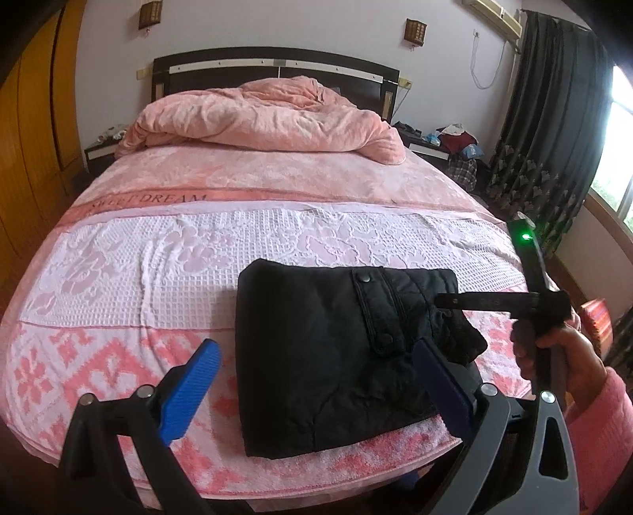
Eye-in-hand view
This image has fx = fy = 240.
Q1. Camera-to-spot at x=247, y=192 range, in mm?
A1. roughly 604 millimetres

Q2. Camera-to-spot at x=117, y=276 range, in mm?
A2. roughly 341 millimetres

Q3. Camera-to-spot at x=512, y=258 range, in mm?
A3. roughly 569 millimetres

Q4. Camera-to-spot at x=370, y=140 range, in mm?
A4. roughly 933 millimetres

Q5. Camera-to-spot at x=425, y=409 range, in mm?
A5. roughly 217 millimetres

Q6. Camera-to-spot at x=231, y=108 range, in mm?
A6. roughly 790 millimetres

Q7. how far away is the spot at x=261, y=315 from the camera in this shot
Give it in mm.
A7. roughly 258 millimetres

